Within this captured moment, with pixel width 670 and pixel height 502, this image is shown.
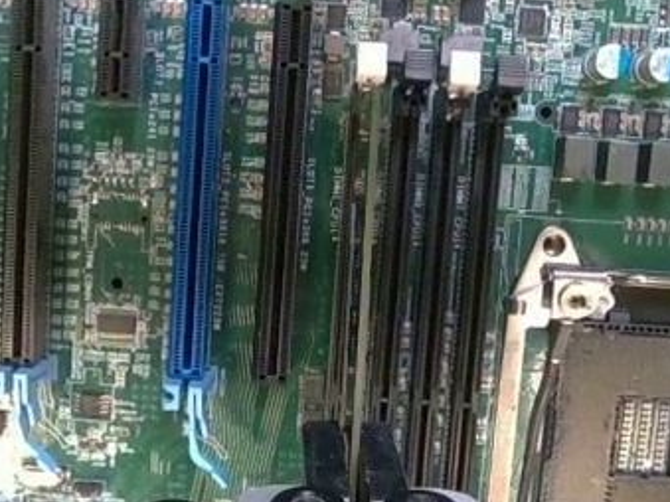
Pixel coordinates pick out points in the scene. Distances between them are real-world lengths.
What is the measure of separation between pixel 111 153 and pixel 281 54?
0.047 metres

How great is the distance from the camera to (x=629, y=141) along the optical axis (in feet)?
0.627

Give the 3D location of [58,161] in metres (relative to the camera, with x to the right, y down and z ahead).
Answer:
(-0.067, -0.022, 0.184)

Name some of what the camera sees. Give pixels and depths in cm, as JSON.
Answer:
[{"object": "pale clips", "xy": [372, 58], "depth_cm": 17.0}, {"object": "ram", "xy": [354, 342], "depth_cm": 19.0}, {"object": "motherboard", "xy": [109, 250], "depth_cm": 18.7}]

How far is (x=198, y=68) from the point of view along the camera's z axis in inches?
6.94

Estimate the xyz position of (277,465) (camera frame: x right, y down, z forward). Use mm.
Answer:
(-15, 54, 197)

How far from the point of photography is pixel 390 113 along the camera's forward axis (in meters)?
0.185

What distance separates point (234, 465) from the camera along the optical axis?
0.642 ft

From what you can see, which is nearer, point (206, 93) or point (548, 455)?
point (206, 93)

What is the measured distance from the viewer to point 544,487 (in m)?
0.200

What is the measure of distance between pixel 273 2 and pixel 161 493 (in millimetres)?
124

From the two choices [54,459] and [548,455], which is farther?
[548,455]

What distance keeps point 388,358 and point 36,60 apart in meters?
0.109

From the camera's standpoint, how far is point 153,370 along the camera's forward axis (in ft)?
0.629

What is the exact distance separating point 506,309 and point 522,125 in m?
0.045

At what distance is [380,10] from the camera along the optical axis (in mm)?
185

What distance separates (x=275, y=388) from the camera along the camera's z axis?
19.4 centimetres
